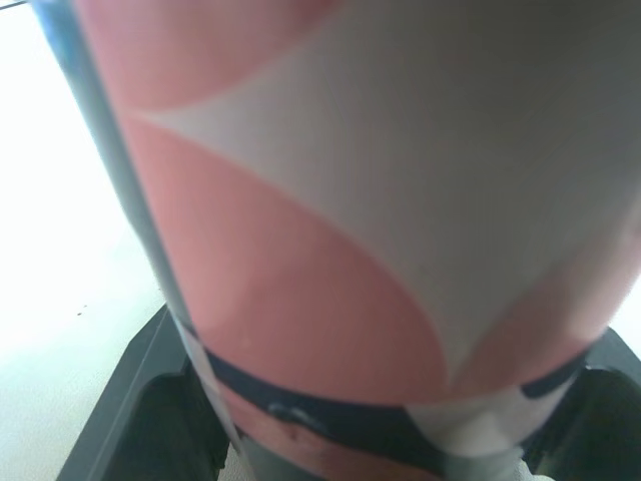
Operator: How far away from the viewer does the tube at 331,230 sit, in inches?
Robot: 1.8 inches
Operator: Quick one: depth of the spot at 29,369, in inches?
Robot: 4.0 inches
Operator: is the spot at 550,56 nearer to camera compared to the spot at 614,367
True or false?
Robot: true
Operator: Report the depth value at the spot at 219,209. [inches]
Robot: 1.9 inches
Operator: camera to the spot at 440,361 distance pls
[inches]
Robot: 2.1 inches
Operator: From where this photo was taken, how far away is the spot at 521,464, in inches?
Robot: 2.9 inches
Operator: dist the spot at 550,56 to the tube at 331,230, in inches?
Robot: 1.1 inches
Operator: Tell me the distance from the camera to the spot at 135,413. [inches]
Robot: 2.3 inches
